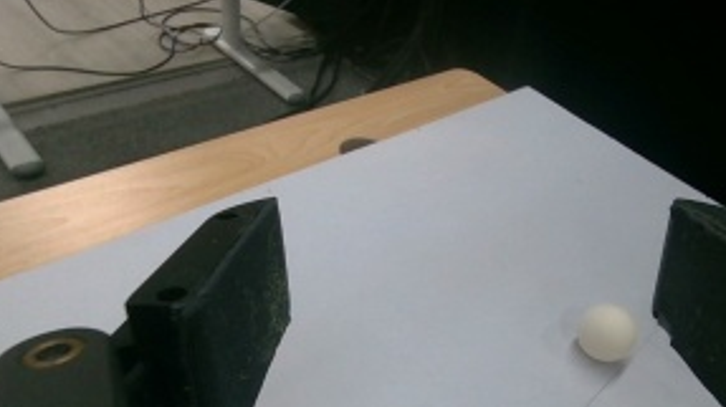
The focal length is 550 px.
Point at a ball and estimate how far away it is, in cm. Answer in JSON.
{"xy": [605, 329], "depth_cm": 38.4}
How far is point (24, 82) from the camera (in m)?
1.625
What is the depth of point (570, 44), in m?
1.344
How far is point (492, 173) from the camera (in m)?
0.534
